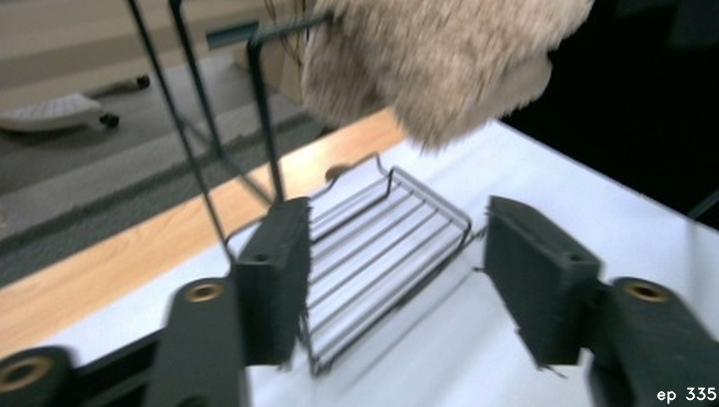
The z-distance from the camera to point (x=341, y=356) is 30.0 centimetres.
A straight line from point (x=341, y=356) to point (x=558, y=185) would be 35.6 centimetres long.
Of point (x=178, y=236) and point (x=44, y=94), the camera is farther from point (x=44, y=94).
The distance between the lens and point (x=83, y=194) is 121.3 centimetres.
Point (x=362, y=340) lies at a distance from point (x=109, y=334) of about 20.9 centimetres.
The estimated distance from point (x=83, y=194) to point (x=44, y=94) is 33.4 centimetres.
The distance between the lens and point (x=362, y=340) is 31.1 centimetres.
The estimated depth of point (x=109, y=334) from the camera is 30.0 centimetres.
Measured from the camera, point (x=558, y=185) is 47.3 centimetres away.
